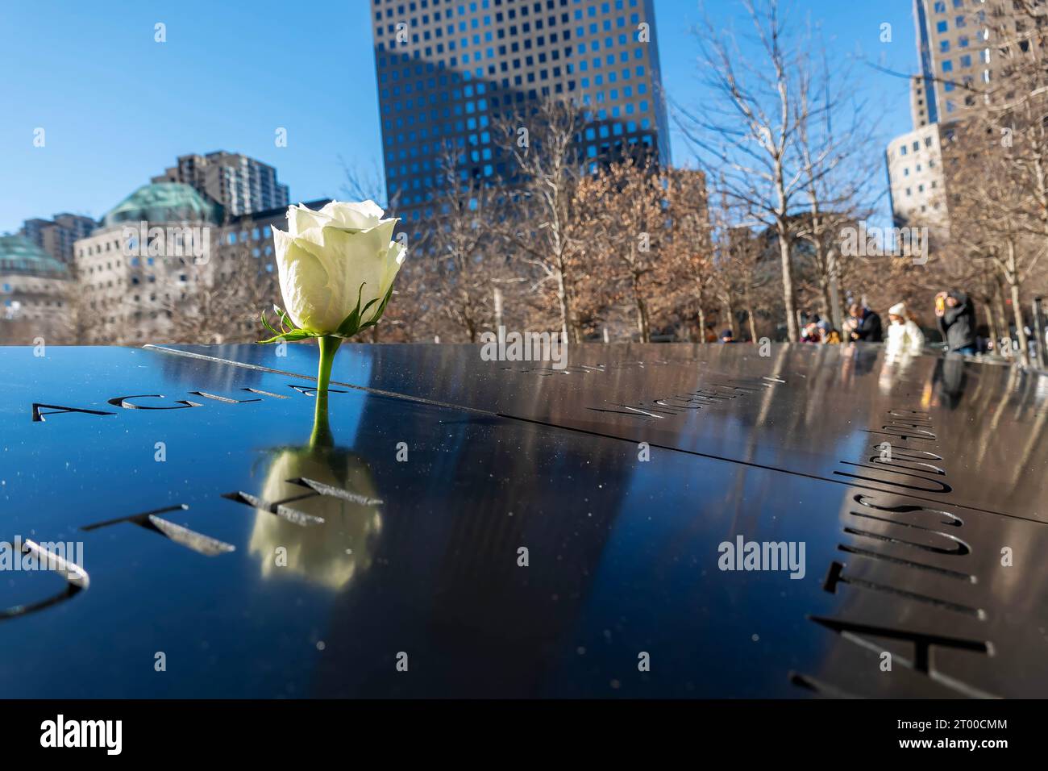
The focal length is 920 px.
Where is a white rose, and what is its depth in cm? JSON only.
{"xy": [335, 264], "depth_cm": 35.3}
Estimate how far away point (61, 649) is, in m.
0.307
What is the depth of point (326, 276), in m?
0.353
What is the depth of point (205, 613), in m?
0.310
